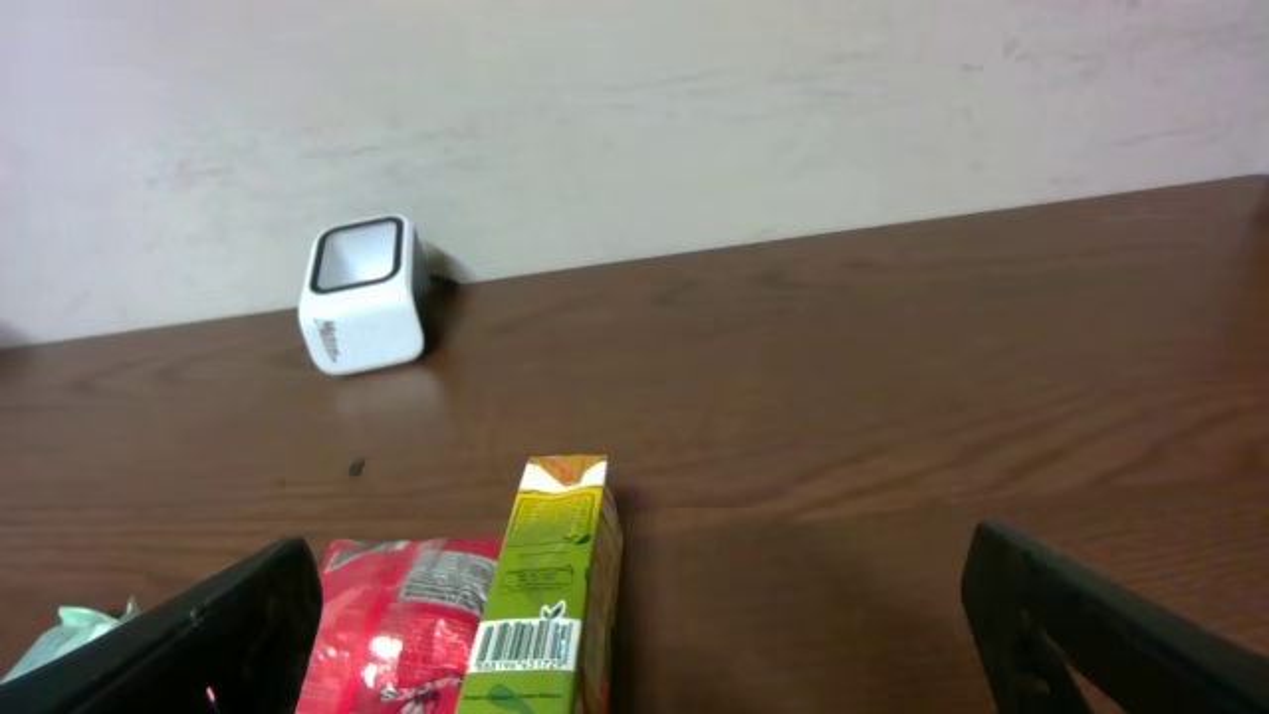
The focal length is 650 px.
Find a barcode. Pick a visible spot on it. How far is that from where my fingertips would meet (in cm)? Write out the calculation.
Where the fingertips would meet: pixel (627, 590), depth ≈ 9.5 cm
Barcode: pixel (522, 645), depth ≈ 21.5 cm
Ahead = object depth - fingertip depth = 21.5 - 9.5 = 12.0 cm
Right of the fingertips ≈ -3.5 cm
Down from the fingertips ≈ 6.3 cm
Distance = √(ahead² + right² + down²) = √(12.0² + (-3.5)² + 6.3²) = 14.0 cm
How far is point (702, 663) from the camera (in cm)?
26.1
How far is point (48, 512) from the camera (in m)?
0.415
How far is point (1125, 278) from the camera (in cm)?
46.0
